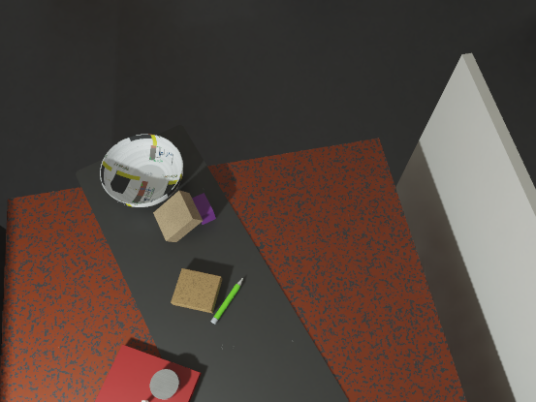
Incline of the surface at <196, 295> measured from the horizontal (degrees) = 0
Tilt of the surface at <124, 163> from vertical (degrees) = 58
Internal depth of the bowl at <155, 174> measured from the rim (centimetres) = 4.8
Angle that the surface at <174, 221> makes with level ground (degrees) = 32
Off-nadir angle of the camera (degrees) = 27
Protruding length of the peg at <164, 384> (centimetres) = 1.8
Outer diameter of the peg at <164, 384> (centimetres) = 5.0
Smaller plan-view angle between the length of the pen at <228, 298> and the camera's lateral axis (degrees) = 58
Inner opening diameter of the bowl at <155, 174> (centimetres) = 16.4
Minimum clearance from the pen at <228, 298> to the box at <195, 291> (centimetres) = 0.6
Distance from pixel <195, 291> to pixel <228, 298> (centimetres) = 6.4
